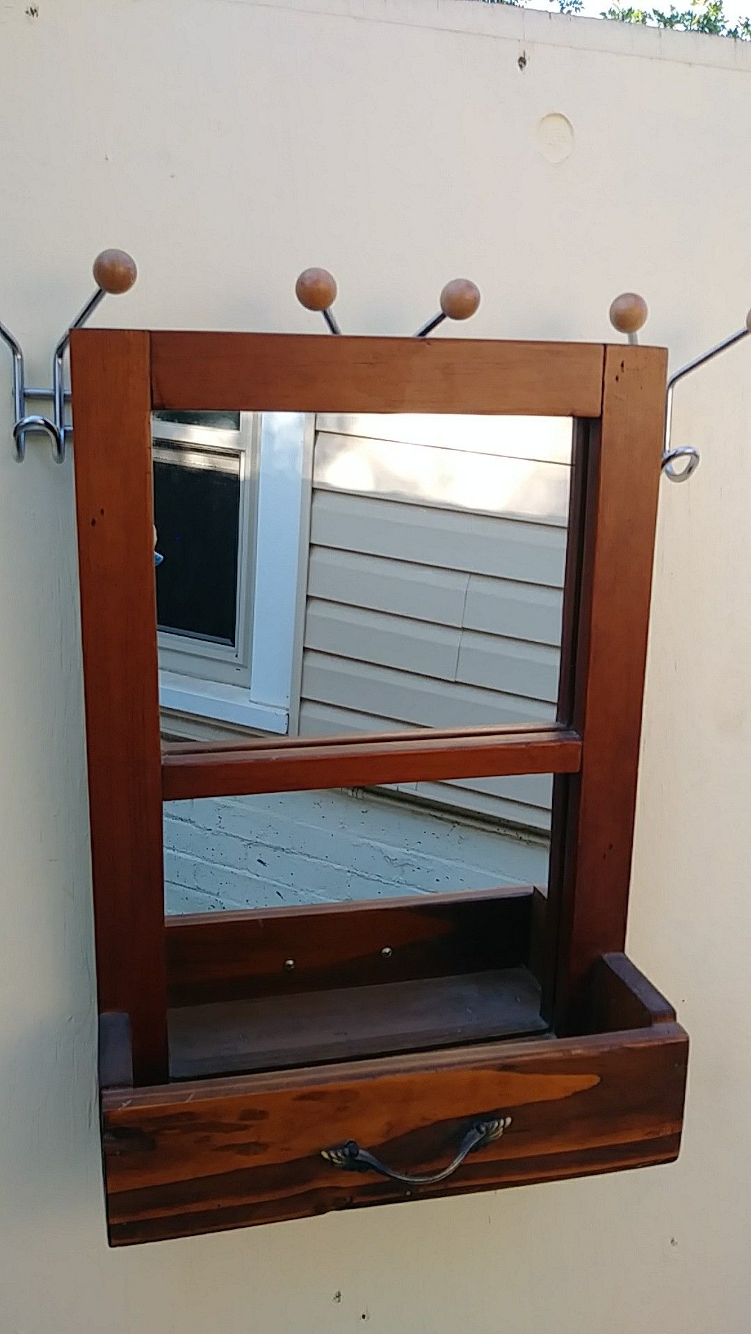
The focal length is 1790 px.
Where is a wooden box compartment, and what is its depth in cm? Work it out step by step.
Pixel: (396, 1102)
Edge pixels: (103, 1098), (681, 1030)
Span in pixels = sqrt((681 - 103)^2 + (1098 - 1030)^2) = 582 px
True span: about 36.0 cm
Depth = focal length * true span / span in pixels = 1790 * 36.0 / 582 = 110.7 cm
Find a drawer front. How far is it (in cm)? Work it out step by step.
Pixel: (394, 1123)
Edge pixels: (106, 1171), (683, 1087)
Span in pixels = sqrt((683 - 106)^2 + (1171 - 1087)^2) = 583 px
True span: about 34.9 cm
Depth = focal length * true span / span in pixels = 1790 * 34.9 / 583 = 107.2 cm
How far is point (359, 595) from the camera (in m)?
1.177
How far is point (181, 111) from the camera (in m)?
1.129
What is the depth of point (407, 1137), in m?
1.072
